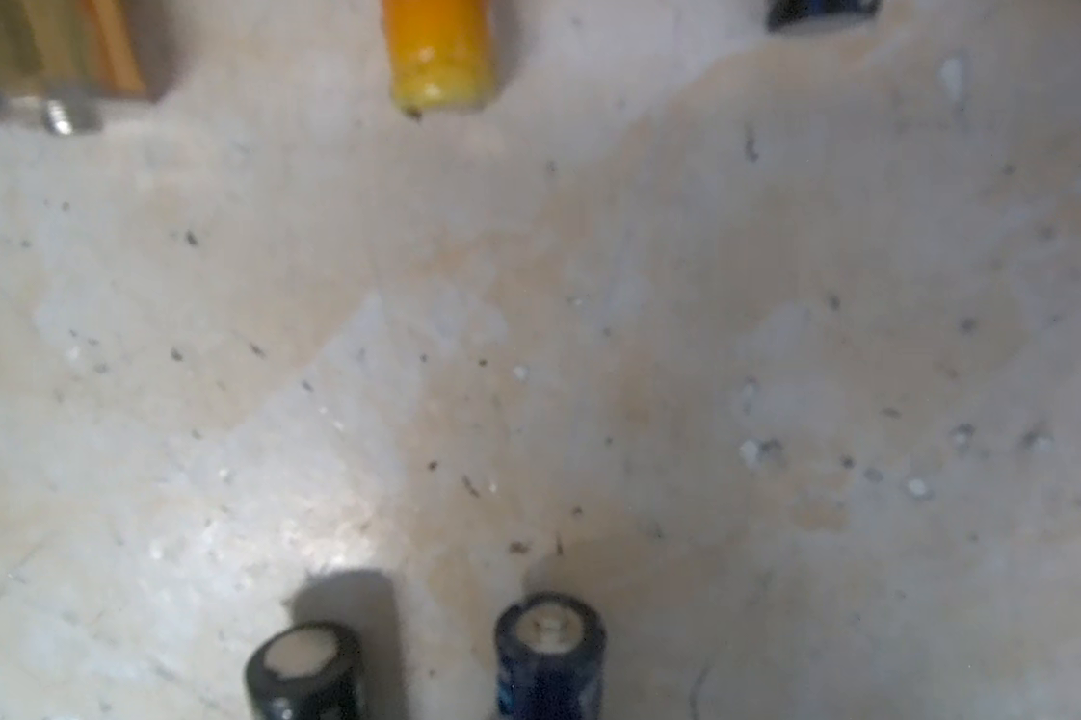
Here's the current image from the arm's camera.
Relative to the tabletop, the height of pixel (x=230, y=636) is 0.000 metres.
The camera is 0.073 metres above the tabletop.
